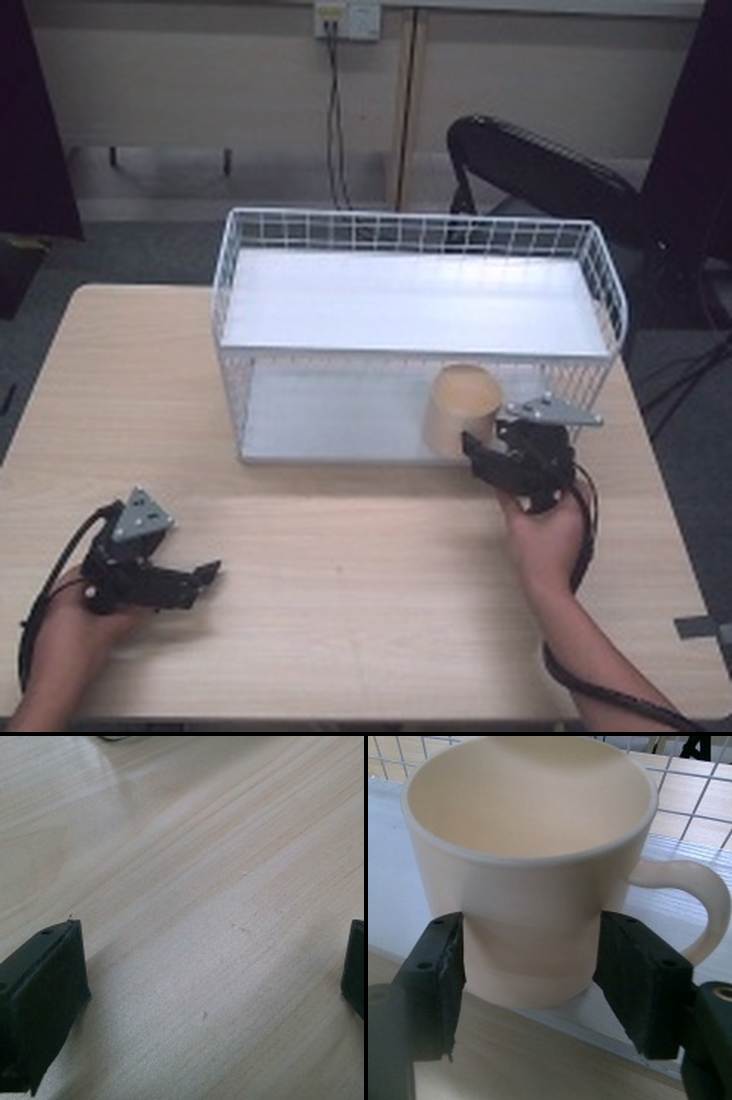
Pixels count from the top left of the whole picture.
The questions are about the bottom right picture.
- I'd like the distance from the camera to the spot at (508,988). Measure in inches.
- 5.4 inches
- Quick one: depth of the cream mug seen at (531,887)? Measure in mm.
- 83 millimetres
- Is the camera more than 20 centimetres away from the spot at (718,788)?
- yes
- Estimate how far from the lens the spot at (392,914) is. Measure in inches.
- 7.2 inches
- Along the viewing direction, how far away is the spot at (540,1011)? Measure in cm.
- 15.6 centimetres
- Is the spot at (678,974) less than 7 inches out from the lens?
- yes
